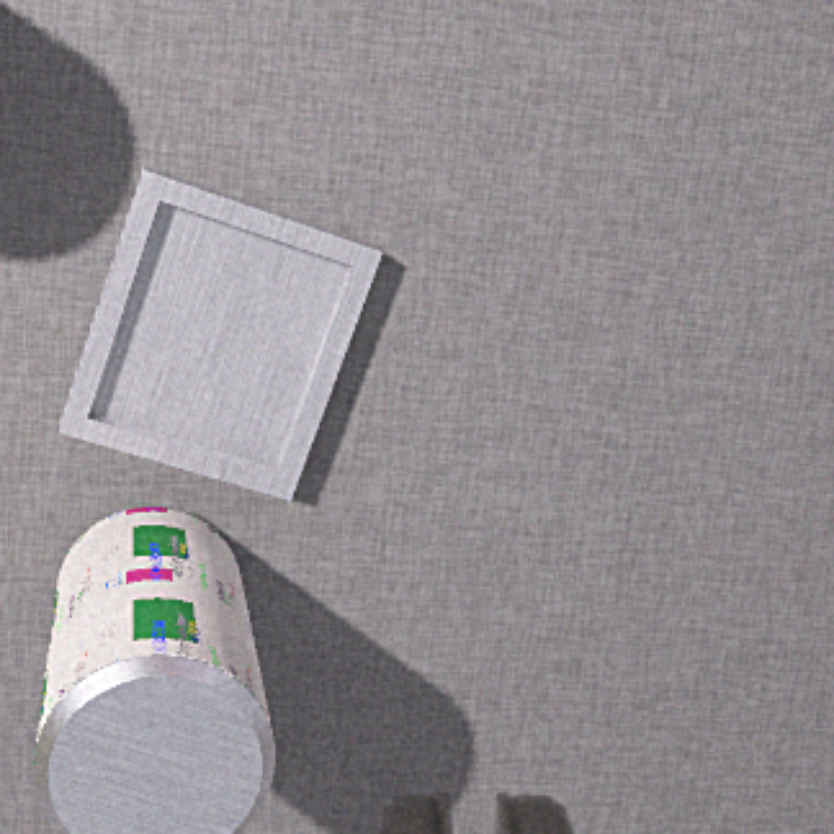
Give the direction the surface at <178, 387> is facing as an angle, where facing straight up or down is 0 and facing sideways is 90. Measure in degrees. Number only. 0
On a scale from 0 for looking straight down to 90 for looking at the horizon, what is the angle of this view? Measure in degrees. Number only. 21
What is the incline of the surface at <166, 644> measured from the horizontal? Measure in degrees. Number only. 89
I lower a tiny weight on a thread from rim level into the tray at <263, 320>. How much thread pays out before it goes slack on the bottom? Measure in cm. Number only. 0.8
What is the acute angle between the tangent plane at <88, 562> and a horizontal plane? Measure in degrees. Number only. 90
